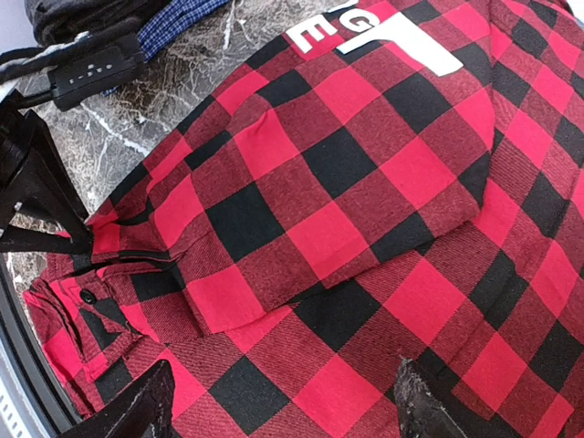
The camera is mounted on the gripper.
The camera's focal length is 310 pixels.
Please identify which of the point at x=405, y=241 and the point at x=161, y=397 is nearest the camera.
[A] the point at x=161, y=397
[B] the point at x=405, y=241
[A]
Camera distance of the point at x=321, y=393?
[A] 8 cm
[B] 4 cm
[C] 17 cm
[C]
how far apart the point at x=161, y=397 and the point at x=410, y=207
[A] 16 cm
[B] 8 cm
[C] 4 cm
[A]
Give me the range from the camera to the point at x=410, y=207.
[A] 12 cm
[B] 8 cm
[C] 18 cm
[C]
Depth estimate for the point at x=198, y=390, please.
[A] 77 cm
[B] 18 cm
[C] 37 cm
[B]
